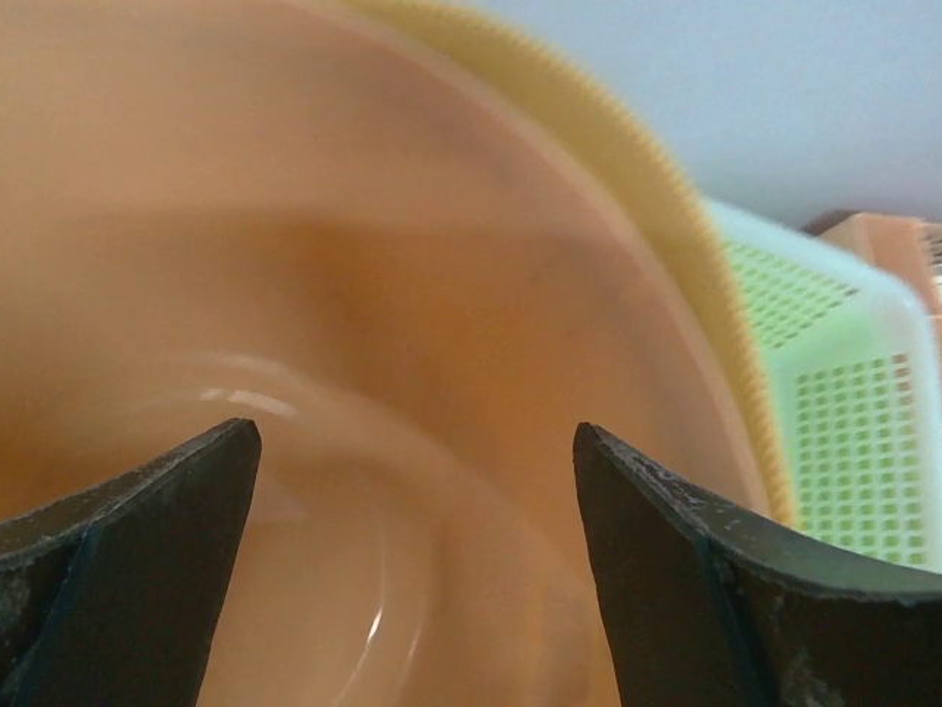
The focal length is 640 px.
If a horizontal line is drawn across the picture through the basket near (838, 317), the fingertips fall below it.
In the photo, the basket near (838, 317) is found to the right of the gripper.
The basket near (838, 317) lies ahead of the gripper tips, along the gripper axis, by 0.235 m.
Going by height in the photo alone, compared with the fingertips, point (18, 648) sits lower.
